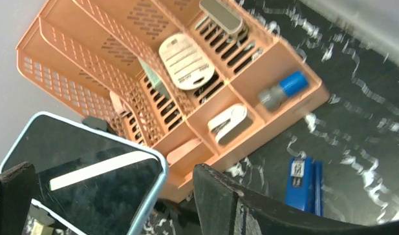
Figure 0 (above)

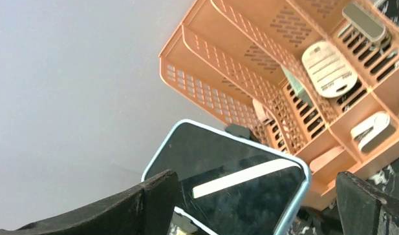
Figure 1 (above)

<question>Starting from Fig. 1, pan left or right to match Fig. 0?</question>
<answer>right</answer>
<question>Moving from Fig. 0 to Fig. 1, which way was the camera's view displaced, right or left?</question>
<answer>left</answer>
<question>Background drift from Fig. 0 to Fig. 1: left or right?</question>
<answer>right</answer>
